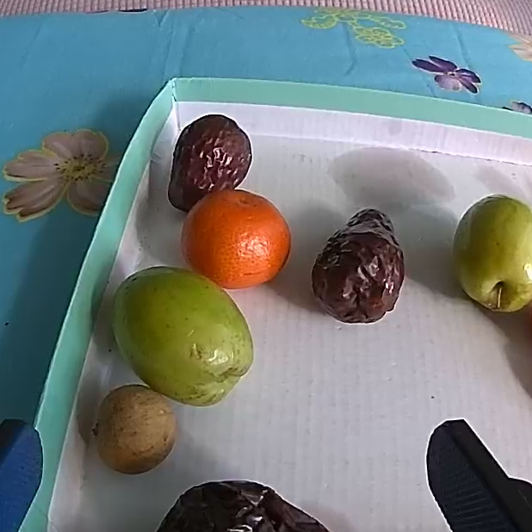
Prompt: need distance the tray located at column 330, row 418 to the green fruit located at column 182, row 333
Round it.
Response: Estimated: 6 centimetres.

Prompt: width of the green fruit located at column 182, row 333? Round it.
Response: Best guess: 5 centimetres.

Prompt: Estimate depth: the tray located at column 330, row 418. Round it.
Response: Roughly 17 centimetres from the viewpoint.

